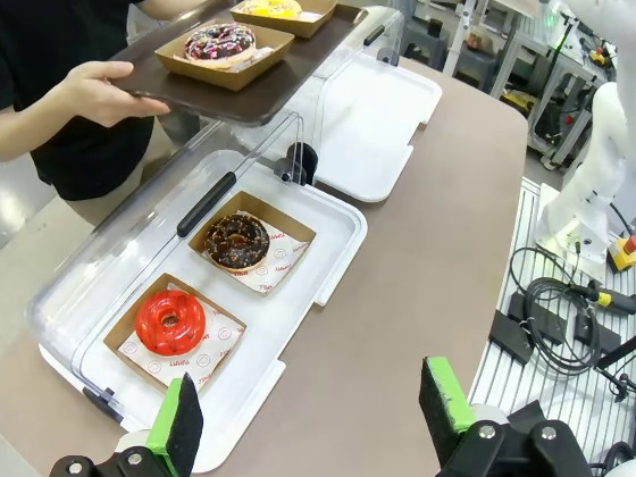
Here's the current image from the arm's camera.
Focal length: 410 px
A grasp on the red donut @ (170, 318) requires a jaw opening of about 8.9 cm.
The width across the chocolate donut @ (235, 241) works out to 9.0 cm.
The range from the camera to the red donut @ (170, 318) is 51.9 cm.
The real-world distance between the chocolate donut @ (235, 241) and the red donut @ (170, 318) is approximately 14.9 cm.
